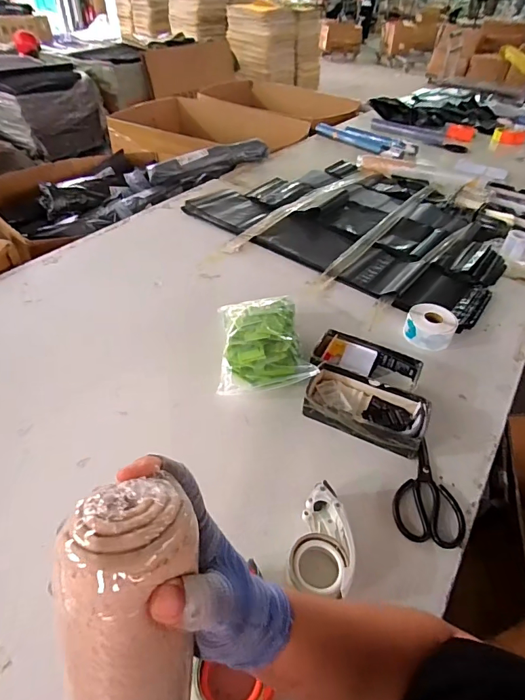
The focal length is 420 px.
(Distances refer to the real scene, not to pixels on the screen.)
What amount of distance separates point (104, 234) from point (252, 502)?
36.47 inches

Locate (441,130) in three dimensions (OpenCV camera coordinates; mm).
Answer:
(874, -1073, 2035)

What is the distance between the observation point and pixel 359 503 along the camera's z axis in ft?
2.22

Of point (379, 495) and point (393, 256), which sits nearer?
point (379, 495)

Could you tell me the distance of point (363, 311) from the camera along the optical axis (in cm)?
102.3

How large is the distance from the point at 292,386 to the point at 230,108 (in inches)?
77.64

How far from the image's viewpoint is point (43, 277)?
108.8 cm

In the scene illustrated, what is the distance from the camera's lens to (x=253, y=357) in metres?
0.82

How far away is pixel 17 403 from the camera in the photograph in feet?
2.57

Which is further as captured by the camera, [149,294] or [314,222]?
[314,222]

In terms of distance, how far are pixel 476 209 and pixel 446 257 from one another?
0.32 metres

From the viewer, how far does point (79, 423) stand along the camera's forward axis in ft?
2.47

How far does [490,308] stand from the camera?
1.04 metres

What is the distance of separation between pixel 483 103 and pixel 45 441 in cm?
269.3

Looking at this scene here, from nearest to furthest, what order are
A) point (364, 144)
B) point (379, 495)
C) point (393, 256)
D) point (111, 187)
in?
point (379, 495)
point (393, 256)
point (111, 187)
point (364, 144)

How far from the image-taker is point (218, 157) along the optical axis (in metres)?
1.64

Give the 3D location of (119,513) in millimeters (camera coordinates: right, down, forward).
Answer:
(-71, 81, 207)

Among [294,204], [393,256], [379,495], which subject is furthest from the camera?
[294,204]

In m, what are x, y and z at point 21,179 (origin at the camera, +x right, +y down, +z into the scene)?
(-0.951, -0.673, 1.641)

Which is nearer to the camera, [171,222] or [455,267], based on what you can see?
[455,267]

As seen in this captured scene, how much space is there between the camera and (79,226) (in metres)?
1.56

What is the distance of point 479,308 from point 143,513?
3.405 ft

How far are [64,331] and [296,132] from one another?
64.81 inches
